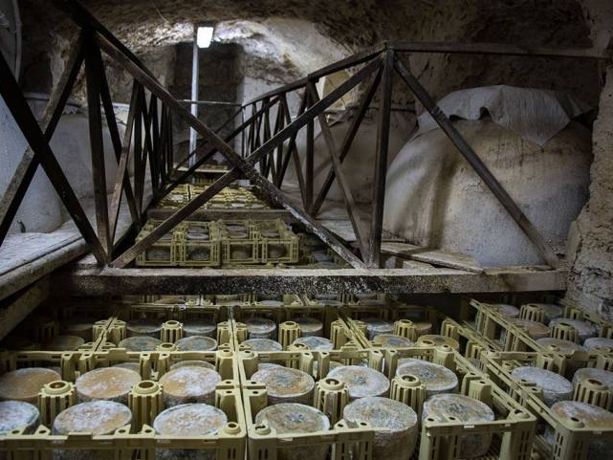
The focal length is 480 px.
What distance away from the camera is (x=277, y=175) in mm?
6471

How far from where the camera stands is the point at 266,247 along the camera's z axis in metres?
3.71

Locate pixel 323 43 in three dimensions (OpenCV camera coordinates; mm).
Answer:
(350, -3832, 9828)

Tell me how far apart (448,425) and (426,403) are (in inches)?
11.9

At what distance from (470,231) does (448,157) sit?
2.27 ft

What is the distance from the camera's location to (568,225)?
12.7ft

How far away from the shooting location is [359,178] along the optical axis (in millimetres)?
7043

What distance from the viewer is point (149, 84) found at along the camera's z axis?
2874 millimetres

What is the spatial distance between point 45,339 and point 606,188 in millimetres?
3613

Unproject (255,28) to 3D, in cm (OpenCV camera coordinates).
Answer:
(-134, -533, 1257)

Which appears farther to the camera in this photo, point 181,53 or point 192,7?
point 181,53

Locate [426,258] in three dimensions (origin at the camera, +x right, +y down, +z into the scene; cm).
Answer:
(88, 21, 351)

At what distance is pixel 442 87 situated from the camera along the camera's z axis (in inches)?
215

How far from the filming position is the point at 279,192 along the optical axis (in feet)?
11.5

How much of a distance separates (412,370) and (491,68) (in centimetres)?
403

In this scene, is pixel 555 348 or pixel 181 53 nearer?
pixel 555 348

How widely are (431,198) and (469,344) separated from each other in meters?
1.64

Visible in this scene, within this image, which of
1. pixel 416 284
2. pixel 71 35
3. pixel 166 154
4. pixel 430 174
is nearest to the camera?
pixel 416 284

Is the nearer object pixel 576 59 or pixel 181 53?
pixel 576 59

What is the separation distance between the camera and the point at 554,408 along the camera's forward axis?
2.12 meters

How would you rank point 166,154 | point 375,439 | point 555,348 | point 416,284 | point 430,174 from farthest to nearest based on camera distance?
point 166,154 > point 430,174 > point 416,284 > point 555,348 > point 375,439

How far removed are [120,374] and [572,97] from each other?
13.8ft

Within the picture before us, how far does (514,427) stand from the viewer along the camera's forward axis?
1831 mm
